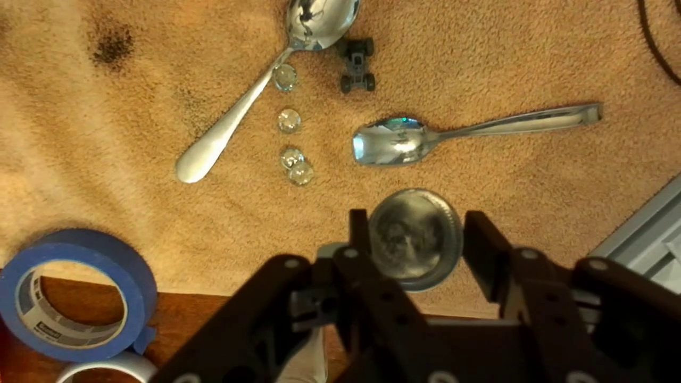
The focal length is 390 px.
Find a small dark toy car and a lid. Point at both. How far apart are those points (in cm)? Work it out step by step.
Small dark toy car: pixel (357, 64), depth ≈ 28.2 cm
Lid: pixel (415, 239), depth ≈ 18.1 cm
Gap in the image plane ≈ 11.7 cm
Depth gap = 28.2 − 18.1 = 10.1 cm
Straight-line distance = √(gap in the image plane² + depth gap²) = √(11.7² + 10.1²) = 15.5 cm
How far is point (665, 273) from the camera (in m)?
0.320
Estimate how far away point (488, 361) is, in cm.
8.4
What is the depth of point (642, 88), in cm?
31.5
